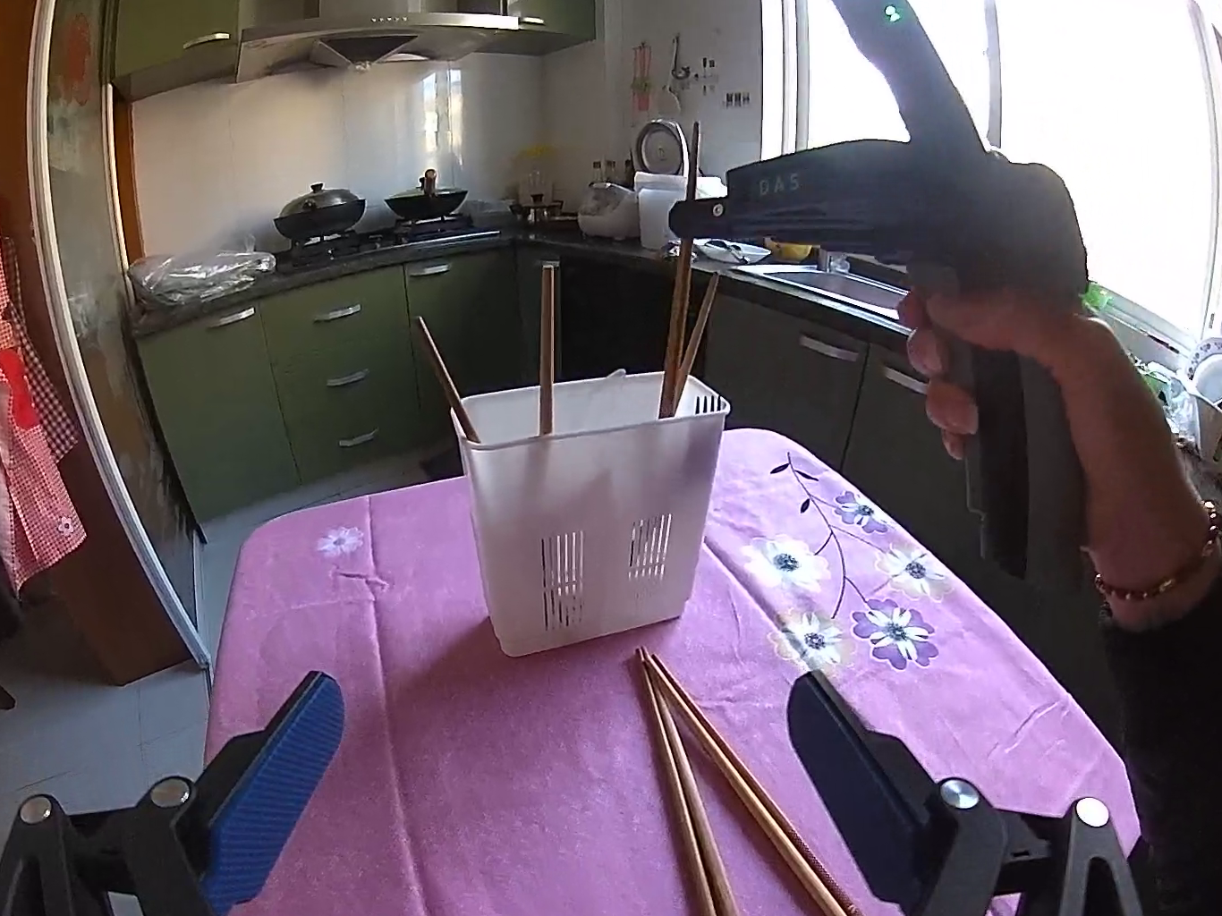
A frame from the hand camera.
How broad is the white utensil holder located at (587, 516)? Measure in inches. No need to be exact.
5 inches

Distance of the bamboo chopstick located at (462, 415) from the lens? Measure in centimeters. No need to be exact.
26 centimeters

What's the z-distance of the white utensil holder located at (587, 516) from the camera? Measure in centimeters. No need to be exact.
29 centimeters

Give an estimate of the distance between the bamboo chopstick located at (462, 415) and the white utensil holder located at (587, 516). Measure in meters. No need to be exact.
0.08 meters

